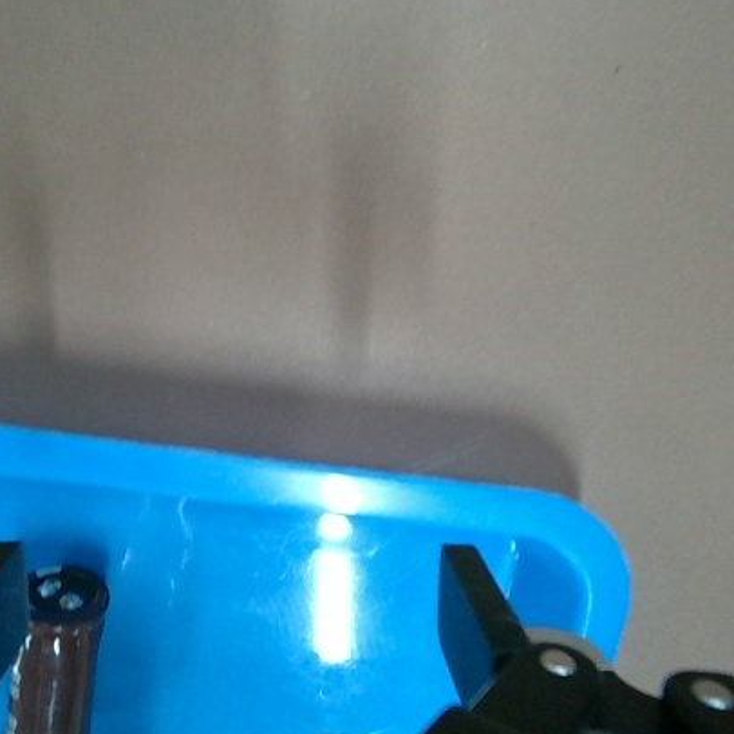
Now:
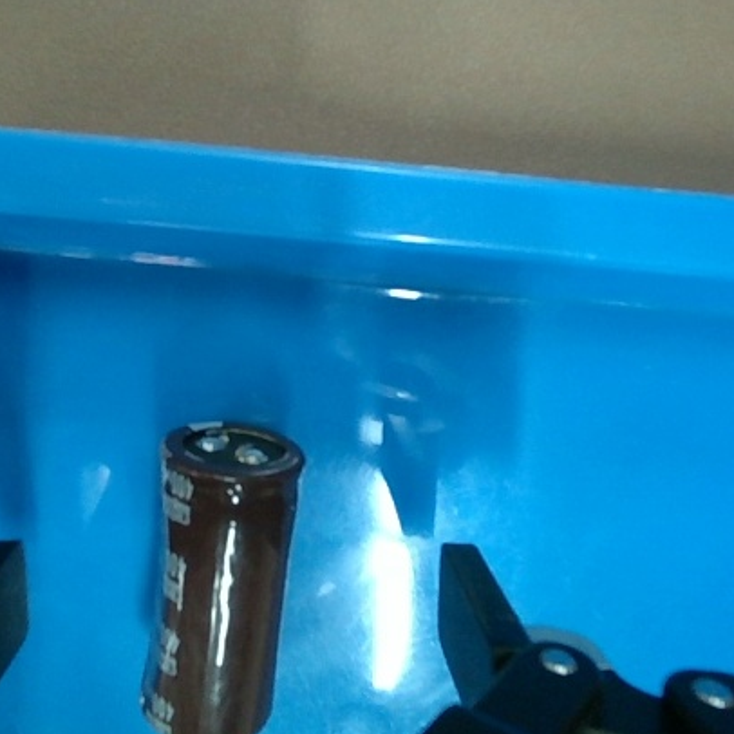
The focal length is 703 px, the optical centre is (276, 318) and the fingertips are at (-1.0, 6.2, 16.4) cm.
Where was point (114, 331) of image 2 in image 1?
out of view
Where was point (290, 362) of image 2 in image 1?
[108, 526]
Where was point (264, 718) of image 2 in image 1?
out of view
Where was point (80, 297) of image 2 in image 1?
out of view
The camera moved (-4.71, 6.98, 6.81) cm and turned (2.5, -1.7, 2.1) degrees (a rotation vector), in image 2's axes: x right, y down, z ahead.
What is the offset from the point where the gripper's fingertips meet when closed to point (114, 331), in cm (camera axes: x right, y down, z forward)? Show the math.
Match in image 1: out of view, so can't triangulate
Depth: about 15.5 cm
Right of the camera = (x - centre x) * depth / focal length = (114 - 276) * 15.5 / 703 = -3.6 cm
Down from the camera = (y - centre y) * depth / focal length = (331 - 318) * 15.5 / 703 = 0.3 cm
Offset = (right, down, depth) - fingertips = (-3.6, 0.3, 15.5) - (-1.0, 6.2, 16.4) = (-2.6, -5.9, -0.9) cm
Is that point where the fingertips would close? no
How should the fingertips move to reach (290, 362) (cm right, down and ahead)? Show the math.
Match in image 1: (108, 526)
Lens distortion: small
Without the rotation = (108, 526) rotated by (-2.5, 1.7, -2.1) degrees = (136, 564)
Disparity in y = 564 - 362 = 202 px
Pixels from centre = 564 - 318 = 246 px
Depth = (focal length * move down - pixels from centre * move ahead) / disparity = (703 * 6.98 - 246 * 6.81) / 202 = (4906.94 - 1675.26) / 202 = 3231.68 / 202 = 16.0 cm
Right of the camera = (x - centre x) * depth / focal length = (290 - 276) * 16.0 / 703 = 0.3 cm
Down from the camera = (y - centre y) * depth / focal length = (362 - 318) * 16.0 / 703 = 1.0 cm
Offset = (right, down, depth) - fingertips = (0.3, 1.0, 16.0) - (-1.0, 6.2, 16.4) = (1.3, -5.2, -0.4) cm
Is that point where the fingertips would close? no
